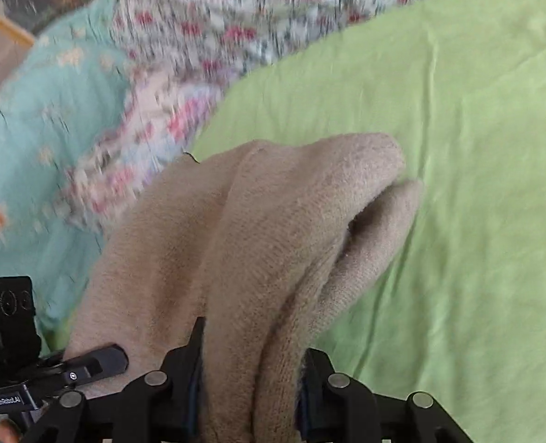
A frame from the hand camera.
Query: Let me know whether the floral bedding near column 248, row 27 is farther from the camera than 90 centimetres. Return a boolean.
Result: False
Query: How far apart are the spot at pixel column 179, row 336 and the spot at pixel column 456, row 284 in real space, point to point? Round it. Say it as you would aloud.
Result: Fifteen centimetres
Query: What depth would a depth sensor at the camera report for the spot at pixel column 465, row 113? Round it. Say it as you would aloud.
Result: Eighteen centimetres
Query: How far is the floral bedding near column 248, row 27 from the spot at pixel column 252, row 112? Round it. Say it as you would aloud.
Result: Sixteen centimetres
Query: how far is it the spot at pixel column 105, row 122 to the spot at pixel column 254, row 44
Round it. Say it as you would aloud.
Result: Thirty-eight centimetres
